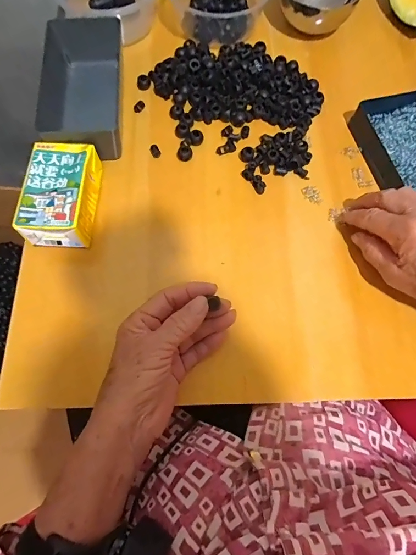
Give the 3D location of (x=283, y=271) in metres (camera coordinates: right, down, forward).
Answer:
(0.080, -0.005, 0.366)

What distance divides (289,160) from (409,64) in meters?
0.276

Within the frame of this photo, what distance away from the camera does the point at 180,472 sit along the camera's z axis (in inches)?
11.22

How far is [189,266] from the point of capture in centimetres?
36.8

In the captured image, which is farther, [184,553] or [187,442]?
[187,442]

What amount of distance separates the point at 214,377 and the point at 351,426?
0.133 m

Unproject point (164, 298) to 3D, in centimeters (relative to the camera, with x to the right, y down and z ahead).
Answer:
(-3.9, 1.9, 30.1)

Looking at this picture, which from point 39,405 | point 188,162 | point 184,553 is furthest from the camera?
point 188,162

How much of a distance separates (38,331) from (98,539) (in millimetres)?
191

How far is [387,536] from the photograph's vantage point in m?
0.187

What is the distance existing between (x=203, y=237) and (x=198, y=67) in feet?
0.772

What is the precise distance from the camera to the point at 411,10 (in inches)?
19.72

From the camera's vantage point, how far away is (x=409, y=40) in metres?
0.513

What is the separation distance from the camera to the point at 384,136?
418mm

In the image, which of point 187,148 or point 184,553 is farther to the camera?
point 187,148

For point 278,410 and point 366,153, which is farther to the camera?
point 366,153

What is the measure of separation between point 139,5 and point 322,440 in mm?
606

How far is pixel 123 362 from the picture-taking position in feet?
0.830

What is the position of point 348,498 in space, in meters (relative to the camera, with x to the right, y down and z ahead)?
(0.099, 0.155, 0.234)

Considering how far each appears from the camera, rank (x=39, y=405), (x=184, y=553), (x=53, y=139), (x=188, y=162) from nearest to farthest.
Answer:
1. (x=184, y=553)
2. (x=39, y=405)
3. (x=53, y=139)
4. (x=188, y=162)

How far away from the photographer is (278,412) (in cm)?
31.4

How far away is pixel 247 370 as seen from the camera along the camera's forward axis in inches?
12.77

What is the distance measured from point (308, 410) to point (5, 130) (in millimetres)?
818
